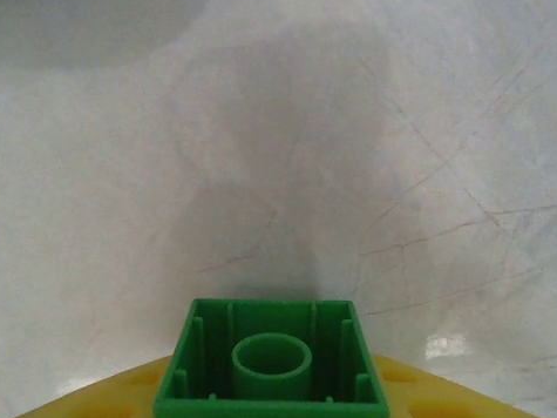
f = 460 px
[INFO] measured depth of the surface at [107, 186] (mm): 95
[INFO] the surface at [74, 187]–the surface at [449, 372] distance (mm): 90
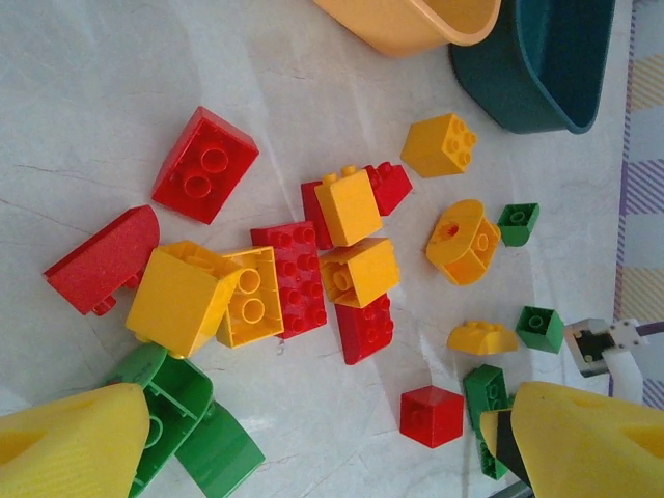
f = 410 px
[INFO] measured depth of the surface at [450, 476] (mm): 363
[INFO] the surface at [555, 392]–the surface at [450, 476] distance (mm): 338
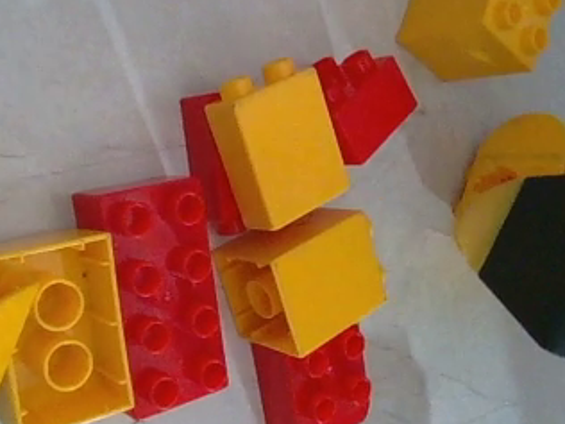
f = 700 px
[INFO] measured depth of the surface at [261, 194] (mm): 197
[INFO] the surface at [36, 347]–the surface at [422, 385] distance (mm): 171
